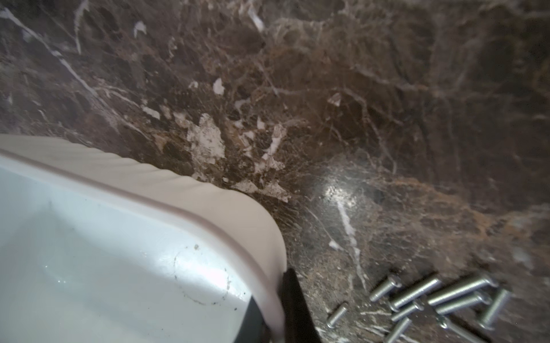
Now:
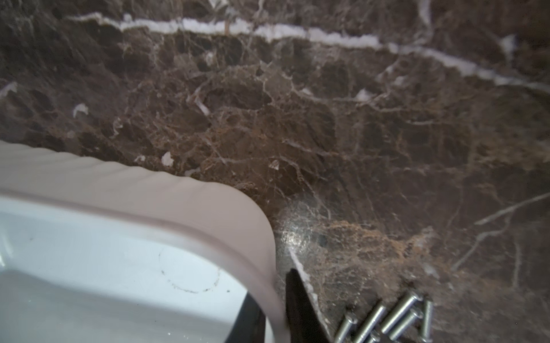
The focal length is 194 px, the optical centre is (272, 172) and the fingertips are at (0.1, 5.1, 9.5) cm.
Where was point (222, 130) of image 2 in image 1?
[276, 52]
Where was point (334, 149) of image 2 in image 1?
[422, 81]
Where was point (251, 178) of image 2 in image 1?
[305, 115]
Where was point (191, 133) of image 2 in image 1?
[243, 55]
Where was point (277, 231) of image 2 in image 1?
[326, 178]
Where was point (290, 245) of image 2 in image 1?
[339, 196]
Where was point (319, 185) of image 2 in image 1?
[389, 130]
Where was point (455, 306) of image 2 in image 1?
[543, 305]
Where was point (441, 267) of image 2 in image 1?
[542, 257]
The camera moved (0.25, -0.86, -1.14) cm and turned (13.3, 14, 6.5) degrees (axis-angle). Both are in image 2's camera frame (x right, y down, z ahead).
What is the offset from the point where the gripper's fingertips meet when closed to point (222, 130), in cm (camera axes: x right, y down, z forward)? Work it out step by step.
Match in image 1: (276, 52)
Lens distortion: small, but non-square pixels can throw off triangulation
Estimated depth: about 12.1 cm
Right of the camera: about -3.2 cm
Down from the camera: about -2.4 cm
Offset = (right, down, depth) - fingertips = (-3.2, -2.4, 12.1) - (0.1, 5.1, 9.5) = (-3.3, -7.5, 2.6) cm
Between the fingers? no
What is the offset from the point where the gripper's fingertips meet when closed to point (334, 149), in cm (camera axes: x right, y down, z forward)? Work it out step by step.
Match in image 1: (422, 81)
Lens distortion: small, but non-square pixels can throw off triangulation
Estimated depth: about 11.8 cm
Right of the camera = (x - centre x) * depth / focal length = (334 - 272) * 11.8 / 194 = 3.8 cm
Down from the camera = (y - centre y) * depth / focal length = (149 - 172) * 11.8 / 194 = -1.4 cm
Offset = (right, down, depth) - fingertips = (3.8, -1.4, 11.8) - (0.1, 5.1, 9.5) = (3.7, -6.5, 2.3) cm
Between the fingers? no
